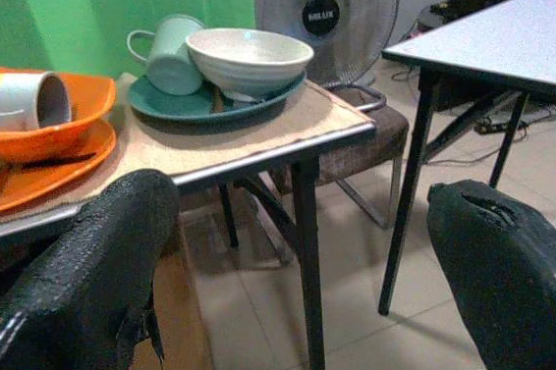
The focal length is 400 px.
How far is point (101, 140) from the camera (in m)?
0.403
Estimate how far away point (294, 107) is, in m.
0.463
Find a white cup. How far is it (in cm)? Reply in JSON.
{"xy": [12, 99], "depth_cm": 35.6}
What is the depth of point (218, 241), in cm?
118.3
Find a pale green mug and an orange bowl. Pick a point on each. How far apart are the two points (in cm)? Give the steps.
Pale green mug: at (169, 55), depth ~ 45.5 cm
Orange bowl: at (39, 133), depth ~ 33.0 cm
Offset across the image ~ 12.4 cm
Depth offset = 45.5 - 33.0 = 12.5 cm
Straight-line distance = sqrt(offset across the image**2 + depth offset**2) = sqrt(12.4**2 + 12.5**2) = 17.6 cm
